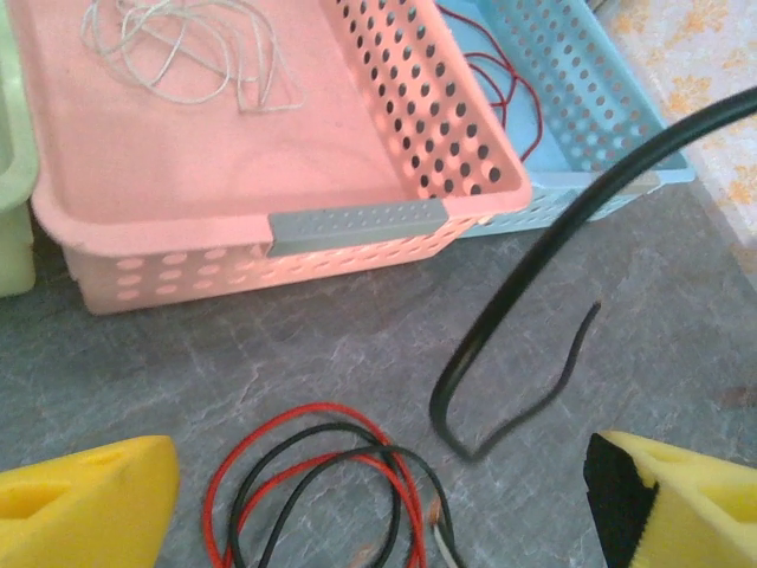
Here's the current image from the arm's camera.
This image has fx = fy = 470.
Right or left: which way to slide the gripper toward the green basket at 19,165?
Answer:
Left
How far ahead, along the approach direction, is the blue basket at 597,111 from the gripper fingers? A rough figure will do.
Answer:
Around 0.36 m
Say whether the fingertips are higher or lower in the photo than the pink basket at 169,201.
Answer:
Lower
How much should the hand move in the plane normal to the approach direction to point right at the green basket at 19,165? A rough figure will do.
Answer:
Left 0.10 m and up 0.05 m
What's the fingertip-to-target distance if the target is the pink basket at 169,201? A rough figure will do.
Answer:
Around 0.19 m
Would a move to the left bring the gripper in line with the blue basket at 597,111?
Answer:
Nope
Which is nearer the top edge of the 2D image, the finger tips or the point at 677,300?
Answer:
The point at 677,300
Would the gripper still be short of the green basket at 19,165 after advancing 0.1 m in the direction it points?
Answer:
Nope
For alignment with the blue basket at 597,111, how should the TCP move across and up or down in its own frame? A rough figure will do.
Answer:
Right 0.19 m and up 0.03 m
